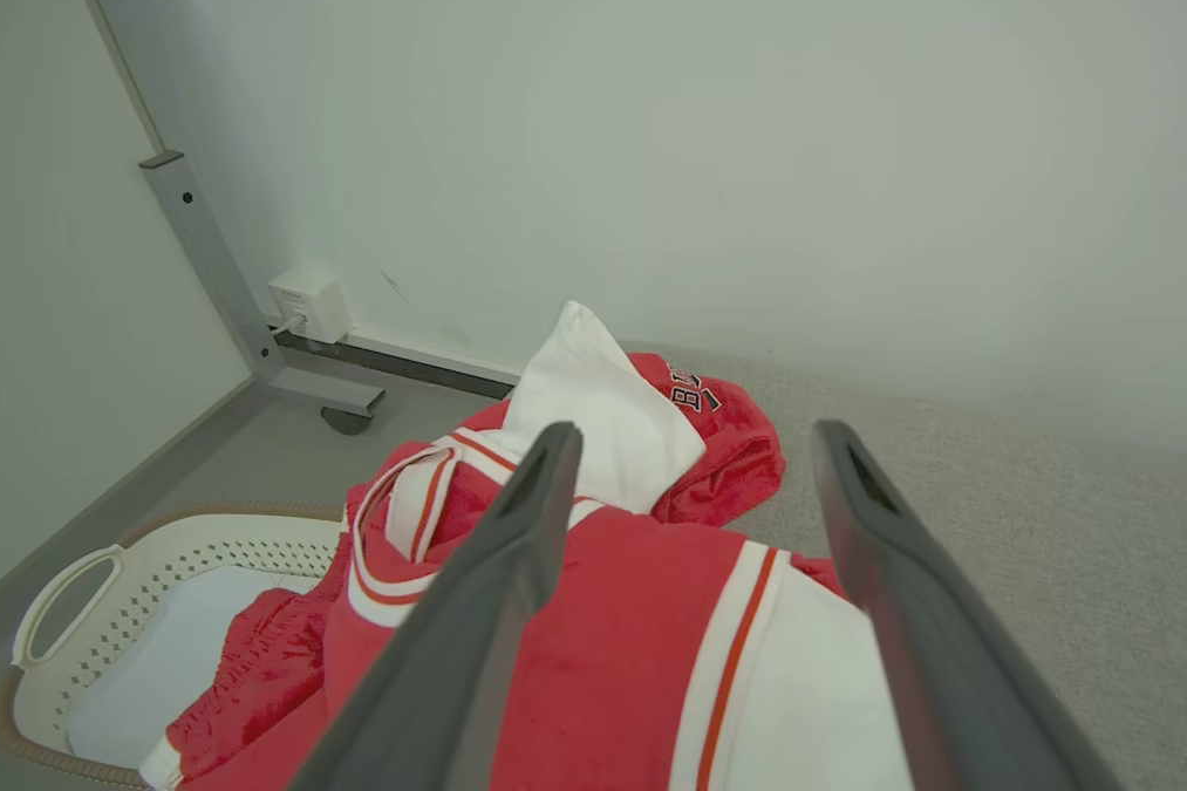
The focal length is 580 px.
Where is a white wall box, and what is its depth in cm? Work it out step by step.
Location: (309, 306)
Endpoints: (300, 269), (322, 342)
Size in pixels = √((322 - 300)² + (342 - 269)²) = 76 px
Actual size ≈ 10.7 cm
Distance = focal length × actual size / size in pixels = 580 × 10.7 / 76 = 81.7 cm
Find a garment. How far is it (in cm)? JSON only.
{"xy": [634, 613], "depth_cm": 17.1}
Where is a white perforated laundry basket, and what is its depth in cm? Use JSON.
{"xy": [59, 581], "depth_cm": 45.1}
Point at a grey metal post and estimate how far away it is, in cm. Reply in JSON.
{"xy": [205, 264], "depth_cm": 66.6}
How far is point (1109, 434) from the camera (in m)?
0.611
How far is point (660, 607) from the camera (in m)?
0.172
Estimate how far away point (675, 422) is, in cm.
25.7
